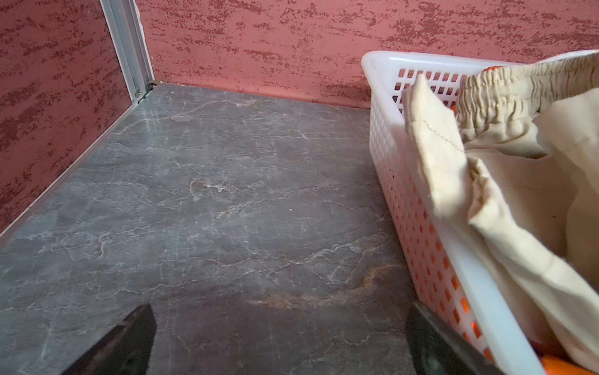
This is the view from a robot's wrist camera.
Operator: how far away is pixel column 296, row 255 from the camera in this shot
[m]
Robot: around 0.224 metres
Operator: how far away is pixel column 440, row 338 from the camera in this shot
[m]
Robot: around 0.081 metres
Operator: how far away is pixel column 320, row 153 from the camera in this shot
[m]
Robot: around 0.323 metres
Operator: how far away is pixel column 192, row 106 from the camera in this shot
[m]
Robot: around 0.360 metres
